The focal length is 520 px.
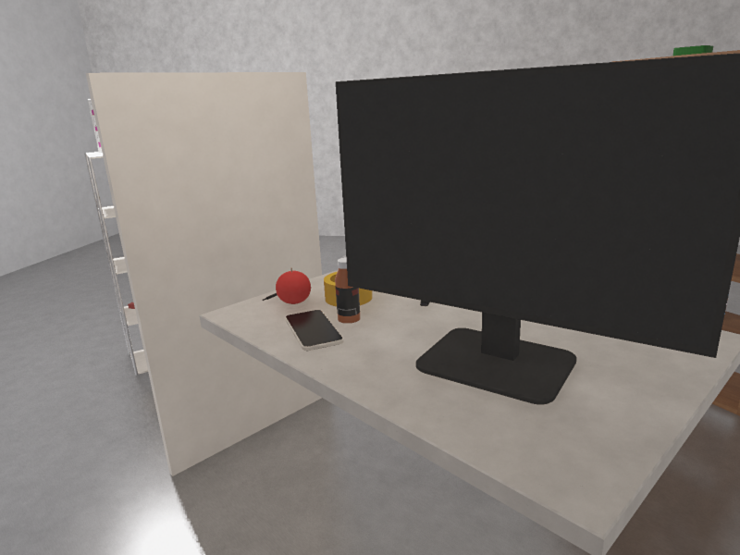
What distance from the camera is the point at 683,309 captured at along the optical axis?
2.139 feet

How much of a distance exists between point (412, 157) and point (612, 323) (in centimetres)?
37.7

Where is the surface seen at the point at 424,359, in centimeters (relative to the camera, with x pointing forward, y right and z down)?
(83.8, 8.8, 13.3)

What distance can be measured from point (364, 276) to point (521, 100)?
395 millimetres

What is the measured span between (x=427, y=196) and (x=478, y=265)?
132 millimetres

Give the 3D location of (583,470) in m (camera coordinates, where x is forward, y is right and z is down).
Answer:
(0.593, 0.244, 0.221)

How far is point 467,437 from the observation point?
658 mm

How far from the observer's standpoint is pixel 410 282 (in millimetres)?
875

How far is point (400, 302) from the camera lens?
43.22 inches

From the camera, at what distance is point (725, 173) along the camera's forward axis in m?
0.586

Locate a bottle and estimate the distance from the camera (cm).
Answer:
(346, 296), 99.1 cm

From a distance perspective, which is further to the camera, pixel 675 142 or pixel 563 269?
pixel 563 269

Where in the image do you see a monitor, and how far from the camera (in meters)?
(548, 206), 0.708 meters

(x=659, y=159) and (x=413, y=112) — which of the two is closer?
(x=659, y=159)

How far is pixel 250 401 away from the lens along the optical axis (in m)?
1.660

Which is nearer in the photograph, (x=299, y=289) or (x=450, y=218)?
(x=450, y=218)

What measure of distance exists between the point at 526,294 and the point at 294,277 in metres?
0.508

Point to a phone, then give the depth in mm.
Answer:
(314,330), 966 mm

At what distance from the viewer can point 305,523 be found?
4.357 ft

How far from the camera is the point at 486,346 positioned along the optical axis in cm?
84.1
